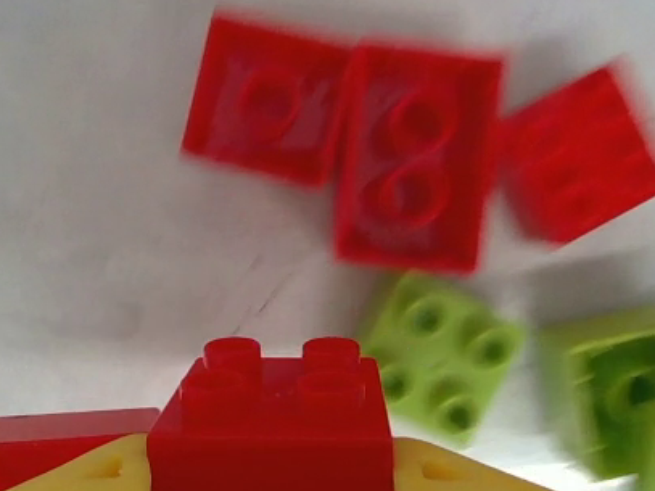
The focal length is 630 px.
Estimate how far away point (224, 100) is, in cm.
13.4
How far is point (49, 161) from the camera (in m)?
0.156
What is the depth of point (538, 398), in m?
0.161
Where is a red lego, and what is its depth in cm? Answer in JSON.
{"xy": [269, 451], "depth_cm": 7.5}
